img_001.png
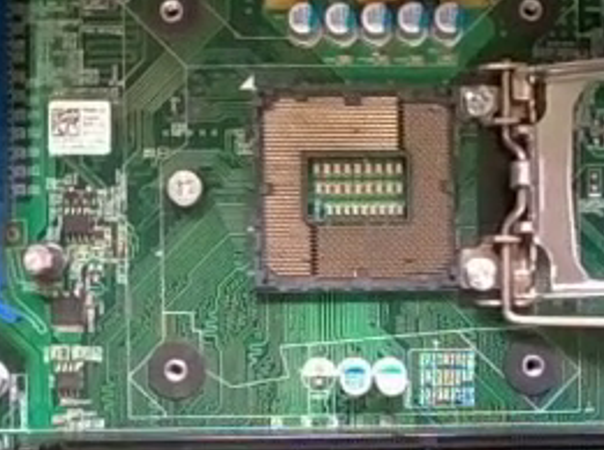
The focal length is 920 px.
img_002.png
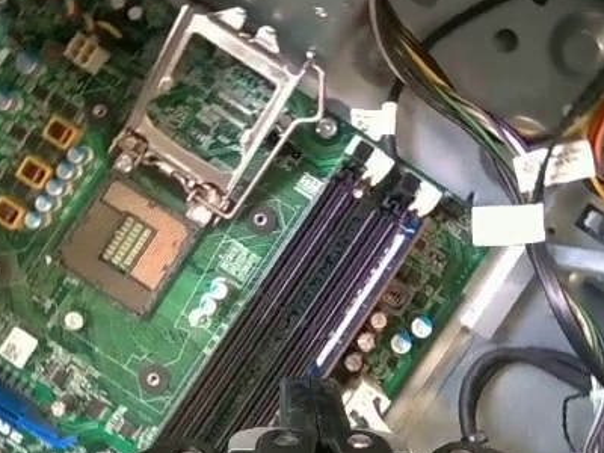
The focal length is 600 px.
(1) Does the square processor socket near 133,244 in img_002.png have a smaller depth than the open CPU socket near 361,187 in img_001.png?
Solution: nope
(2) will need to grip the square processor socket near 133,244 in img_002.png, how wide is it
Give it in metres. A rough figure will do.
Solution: 0.04 m
